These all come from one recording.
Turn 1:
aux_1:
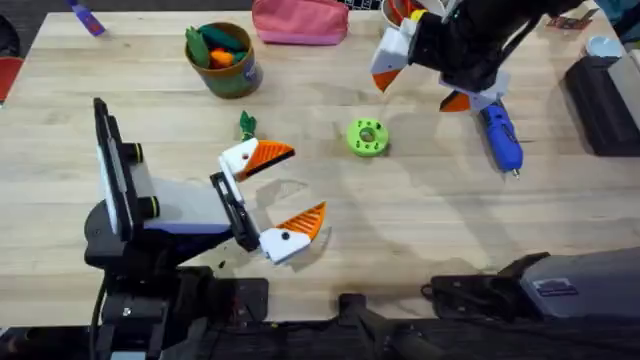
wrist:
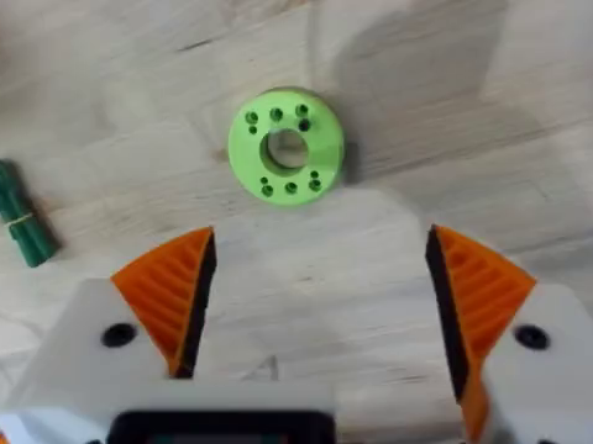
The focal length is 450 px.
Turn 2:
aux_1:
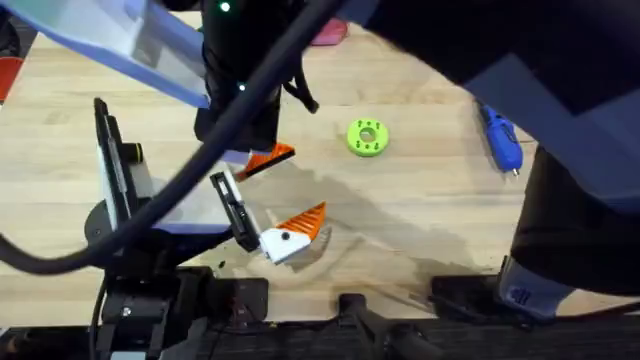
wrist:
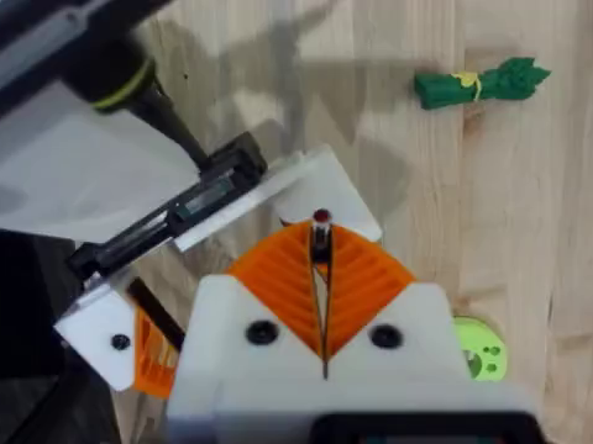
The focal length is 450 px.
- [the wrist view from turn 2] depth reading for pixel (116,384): 25 centimetres
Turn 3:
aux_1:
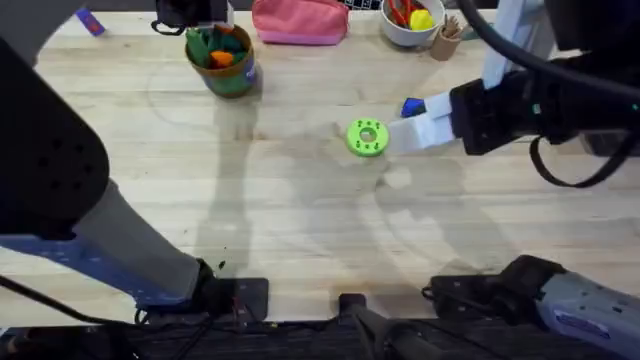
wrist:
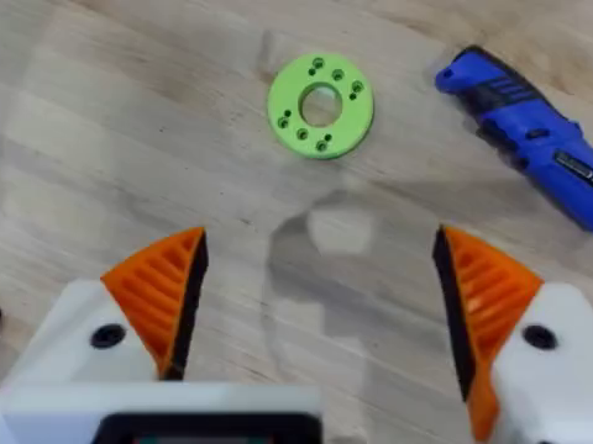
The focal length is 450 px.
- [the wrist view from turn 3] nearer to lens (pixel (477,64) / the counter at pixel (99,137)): pixel (477,64)
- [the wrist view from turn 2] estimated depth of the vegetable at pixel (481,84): 36 centimetres
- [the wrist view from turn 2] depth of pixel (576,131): 38 centimetres
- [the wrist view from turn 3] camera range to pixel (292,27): 40 centimetres
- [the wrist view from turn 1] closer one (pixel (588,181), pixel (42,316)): pixel (588,181)
